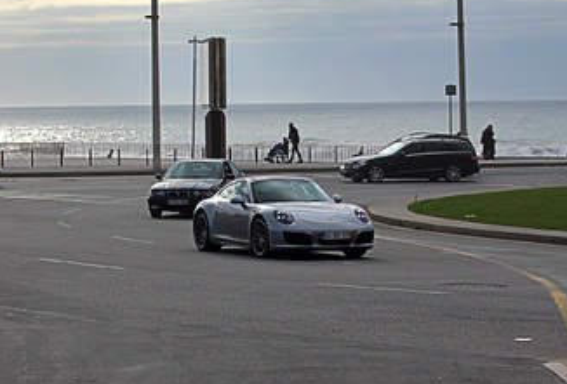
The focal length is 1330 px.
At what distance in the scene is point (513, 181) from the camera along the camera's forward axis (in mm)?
47873

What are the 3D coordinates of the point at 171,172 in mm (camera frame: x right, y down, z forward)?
(-2810, -476, 33445)

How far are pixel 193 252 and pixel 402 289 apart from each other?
663cm

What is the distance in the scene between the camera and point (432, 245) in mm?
23791

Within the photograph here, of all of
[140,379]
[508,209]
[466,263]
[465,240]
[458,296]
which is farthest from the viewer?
[508,209]

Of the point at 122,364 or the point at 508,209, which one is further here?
the point at 508,209

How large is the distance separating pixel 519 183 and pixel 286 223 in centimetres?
2686

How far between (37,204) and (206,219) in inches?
617

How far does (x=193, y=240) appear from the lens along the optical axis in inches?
969

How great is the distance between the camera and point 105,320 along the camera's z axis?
1396 centimetres

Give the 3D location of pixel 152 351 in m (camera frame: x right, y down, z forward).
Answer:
(-1.17, 1.43, 11.86)

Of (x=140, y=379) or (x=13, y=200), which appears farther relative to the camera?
(x=13, y=200)

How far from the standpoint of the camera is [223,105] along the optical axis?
1907 inches

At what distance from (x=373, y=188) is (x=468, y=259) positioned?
24650 mm

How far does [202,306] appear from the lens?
15.0 metres

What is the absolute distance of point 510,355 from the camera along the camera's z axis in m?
11.4

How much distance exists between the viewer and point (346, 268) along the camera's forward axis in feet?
63.9

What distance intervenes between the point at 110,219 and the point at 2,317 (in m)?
16.5

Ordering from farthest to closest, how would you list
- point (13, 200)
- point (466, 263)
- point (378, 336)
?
point (13, 200), point (466, 263), point (378, 336)

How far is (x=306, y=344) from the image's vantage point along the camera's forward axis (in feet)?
39.4

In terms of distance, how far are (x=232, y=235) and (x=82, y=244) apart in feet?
10.7

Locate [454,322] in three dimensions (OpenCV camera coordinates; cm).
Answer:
(175, 133, 1348)

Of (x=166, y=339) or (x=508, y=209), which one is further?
(x=508, y=209)
